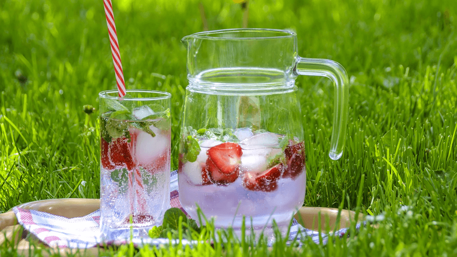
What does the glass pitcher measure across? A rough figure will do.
155 mm
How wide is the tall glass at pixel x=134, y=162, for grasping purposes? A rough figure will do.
67 mm
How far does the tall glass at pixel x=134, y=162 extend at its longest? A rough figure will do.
141 mm
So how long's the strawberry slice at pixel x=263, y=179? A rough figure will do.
38 mm
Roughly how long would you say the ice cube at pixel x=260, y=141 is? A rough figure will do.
37 mm
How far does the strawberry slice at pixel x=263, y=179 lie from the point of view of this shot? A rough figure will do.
750 mm
